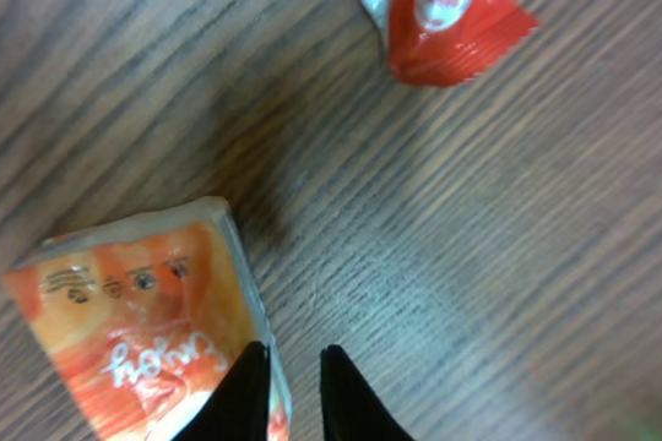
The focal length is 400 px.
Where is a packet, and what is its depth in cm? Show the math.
Pixel: (135, 294)
Edges: (58, 371), (263, 312)
Apparent size = √((263 − 58)² + (371 − 312)²) = 213 px
Physical size ≈ 6.4 cm
Distance = focal length × physical size ÷ apparent size = 400 × 6.4 ÷ 213 = 12.0 cm
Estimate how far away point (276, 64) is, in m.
0.100
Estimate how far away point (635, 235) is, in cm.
13.0
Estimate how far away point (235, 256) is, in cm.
11.3
